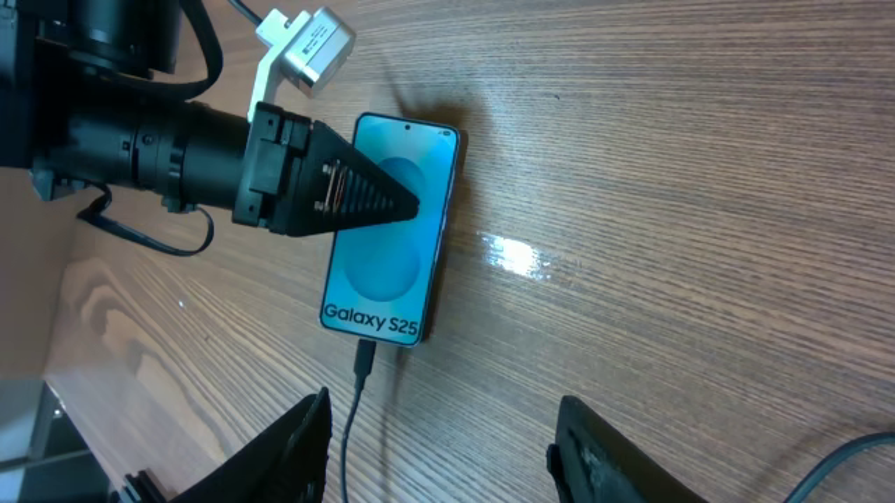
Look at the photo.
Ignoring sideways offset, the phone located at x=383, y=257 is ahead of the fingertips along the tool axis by 19.4 cm.
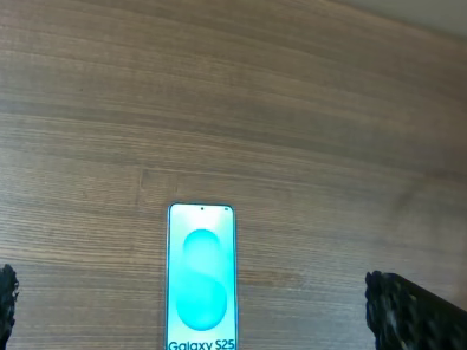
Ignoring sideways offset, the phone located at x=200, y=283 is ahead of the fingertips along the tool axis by 20.8 cm.
